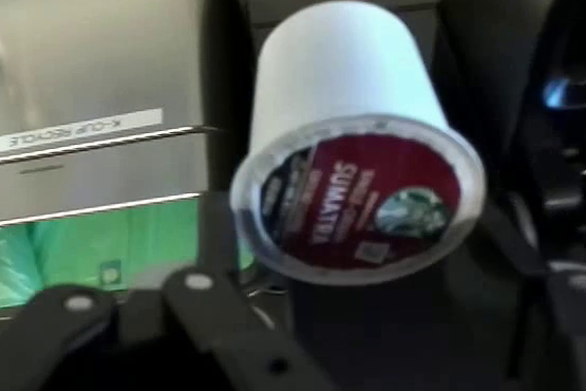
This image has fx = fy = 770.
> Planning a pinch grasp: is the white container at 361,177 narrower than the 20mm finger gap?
Nope
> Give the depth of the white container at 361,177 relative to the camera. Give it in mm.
Looks like 150mm.
